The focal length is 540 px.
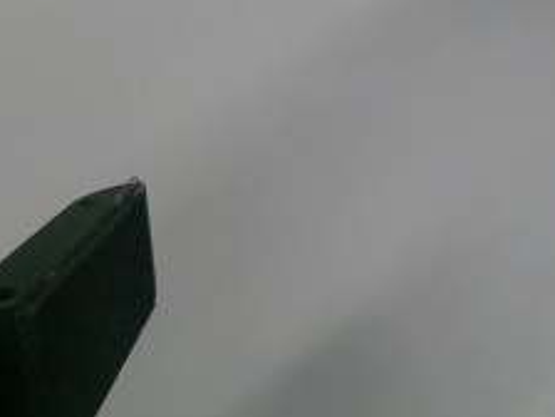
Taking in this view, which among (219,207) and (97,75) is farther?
(97,75)

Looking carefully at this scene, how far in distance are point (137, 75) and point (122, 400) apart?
134 millimetres

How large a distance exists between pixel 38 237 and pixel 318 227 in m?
0.105

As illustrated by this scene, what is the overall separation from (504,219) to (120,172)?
0.440ft

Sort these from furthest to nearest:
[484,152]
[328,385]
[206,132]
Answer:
1. [206,132]
2. [484,152]
3. [328,385]

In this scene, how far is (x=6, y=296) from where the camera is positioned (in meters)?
0.069

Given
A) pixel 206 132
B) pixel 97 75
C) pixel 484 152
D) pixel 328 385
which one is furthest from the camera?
pixel 97 75

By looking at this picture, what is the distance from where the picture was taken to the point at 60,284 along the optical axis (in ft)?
0.233

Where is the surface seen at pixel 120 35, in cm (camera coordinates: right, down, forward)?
(-7.1, -7.9, 24.7)

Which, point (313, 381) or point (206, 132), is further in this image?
point (206, 132)

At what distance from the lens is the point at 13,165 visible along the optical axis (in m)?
0.210

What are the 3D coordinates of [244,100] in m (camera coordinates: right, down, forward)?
(-0.013, -0.043, 0.212)

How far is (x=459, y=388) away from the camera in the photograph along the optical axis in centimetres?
14.0

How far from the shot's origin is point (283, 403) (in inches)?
5.73

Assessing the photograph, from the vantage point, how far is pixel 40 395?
2.69 inches

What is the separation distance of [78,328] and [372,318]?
0.096m

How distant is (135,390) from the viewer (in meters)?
0.154

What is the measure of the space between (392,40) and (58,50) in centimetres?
15.0

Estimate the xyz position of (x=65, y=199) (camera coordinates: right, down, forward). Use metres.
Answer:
(-0.074, -0.003, 0.197)

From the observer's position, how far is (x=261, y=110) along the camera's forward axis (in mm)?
207

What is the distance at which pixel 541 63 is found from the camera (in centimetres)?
20.0

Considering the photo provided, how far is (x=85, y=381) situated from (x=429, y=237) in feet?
0.378

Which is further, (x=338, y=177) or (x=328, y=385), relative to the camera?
(x=338, y=177)
